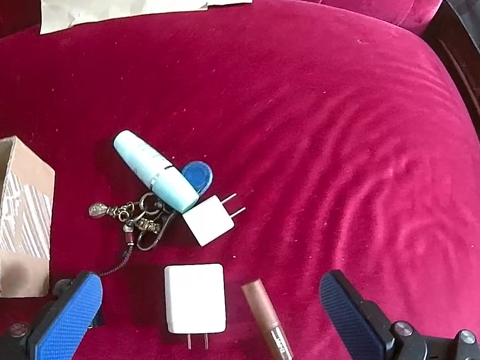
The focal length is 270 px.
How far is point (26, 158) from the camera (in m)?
0.165
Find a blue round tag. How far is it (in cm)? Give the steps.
Location: (197, 173)
Edges: (189, 162), (209, 187)
Size in the image = sqrt((209 - 189)^2 + (187 - 162)^2) = 32 px
Real size: about 2.7 cm
Depth = focal length * real size / size in the image = 270 * 2.7 / 32 = 22.8 cm
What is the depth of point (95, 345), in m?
0.179
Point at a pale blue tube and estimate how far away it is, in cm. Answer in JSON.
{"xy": [153, 168], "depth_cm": 20.0}
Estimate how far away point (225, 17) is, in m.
0.281
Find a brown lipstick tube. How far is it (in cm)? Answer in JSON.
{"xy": [268, 315], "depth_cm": 18.2}
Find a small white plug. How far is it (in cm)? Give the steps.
Location: (209, 220)
Edges: (206, 200), (225, 232)
Size in the image = sqrt((225 - 206)^2 + (232 - 200)^2) = 37 px
Real size: about 2.8 cm
Depth = focal length * real size / size in the image = 270 * 2.8 / 37 = 20.4 cm
